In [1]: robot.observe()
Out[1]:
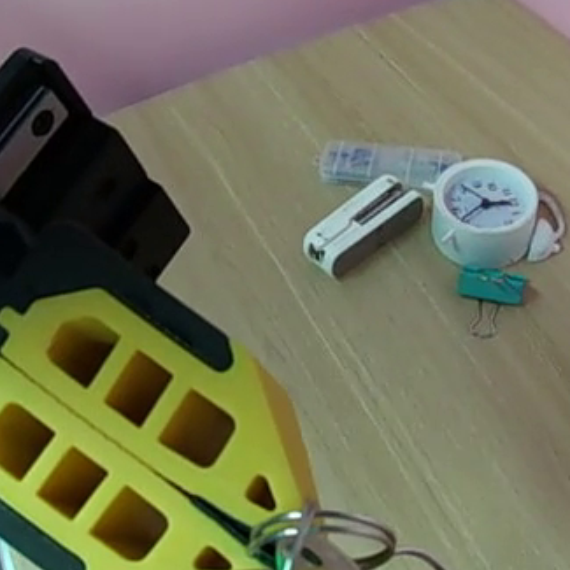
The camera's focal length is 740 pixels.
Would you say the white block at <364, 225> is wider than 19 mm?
yes

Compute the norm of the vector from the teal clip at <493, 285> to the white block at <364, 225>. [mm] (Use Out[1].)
115 mm

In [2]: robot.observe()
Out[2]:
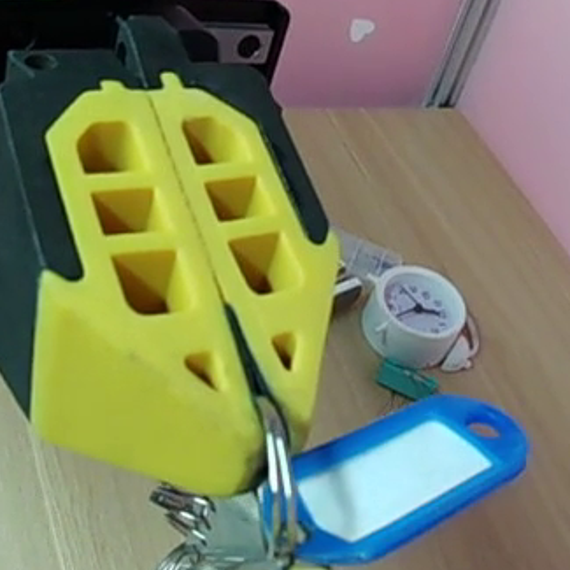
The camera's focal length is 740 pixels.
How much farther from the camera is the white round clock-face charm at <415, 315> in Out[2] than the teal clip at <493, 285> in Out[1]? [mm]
95 mm

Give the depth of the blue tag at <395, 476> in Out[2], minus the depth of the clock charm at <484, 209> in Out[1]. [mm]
-478 mm

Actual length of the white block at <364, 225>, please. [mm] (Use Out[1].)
104 mm

